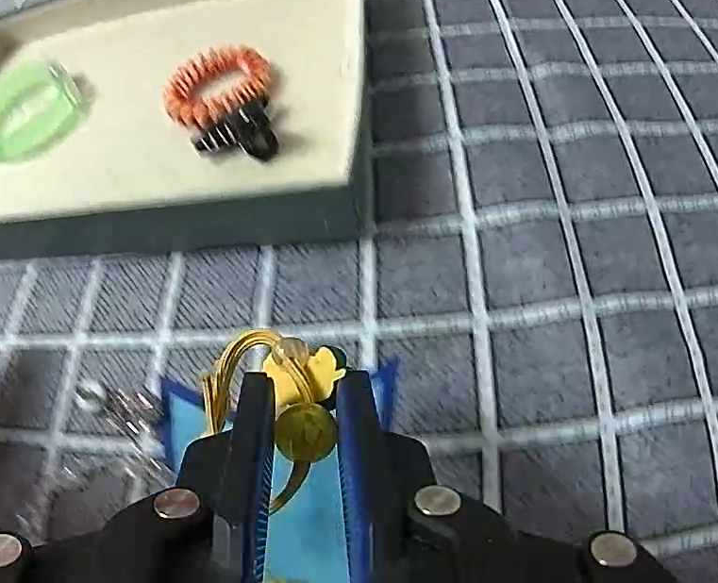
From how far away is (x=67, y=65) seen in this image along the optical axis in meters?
0.33

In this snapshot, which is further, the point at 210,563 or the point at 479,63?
the point at 479,63

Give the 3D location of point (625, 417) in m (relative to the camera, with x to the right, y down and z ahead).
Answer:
(0.088, 0.042, 0.174)

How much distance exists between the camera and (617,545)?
0.07m

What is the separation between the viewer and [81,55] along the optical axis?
1.086 feet

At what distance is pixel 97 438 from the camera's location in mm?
195

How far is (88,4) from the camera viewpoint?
33.8 cm

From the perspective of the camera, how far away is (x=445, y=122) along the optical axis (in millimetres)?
253

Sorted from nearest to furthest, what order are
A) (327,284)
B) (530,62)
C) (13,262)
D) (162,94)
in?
1. (327,284)
2. (13,262)
3. (530,62)
4. (162,94)

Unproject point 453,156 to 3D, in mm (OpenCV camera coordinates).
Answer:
(41, -57, 241)

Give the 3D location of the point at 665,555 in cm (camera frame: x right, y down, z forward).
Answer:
(9.7, 8.3, 14.9)

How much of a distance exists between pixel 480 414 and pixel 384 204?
9.5cm

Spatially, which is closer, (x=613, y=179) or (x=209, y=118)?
(x=613, y=179)

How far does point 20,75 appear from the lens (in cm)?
31.1

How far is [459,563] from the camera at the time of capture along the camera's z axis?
0.07m

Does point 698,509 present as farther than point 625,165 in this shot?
No

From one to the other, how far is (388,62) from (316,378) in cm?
20.1

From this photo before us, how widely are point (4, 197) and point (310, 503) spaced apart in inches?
9.06

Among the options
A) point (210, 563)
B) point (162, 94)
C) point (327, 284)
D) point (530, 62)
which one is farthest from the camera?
point (162, 94)

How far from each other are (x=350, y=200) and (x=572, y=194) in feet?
0.30

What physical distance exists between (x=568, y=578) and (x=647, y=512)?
11.2 cm

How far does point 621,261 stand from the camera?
0.671 ft

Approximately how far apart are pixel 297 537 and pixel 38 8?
38.9cm
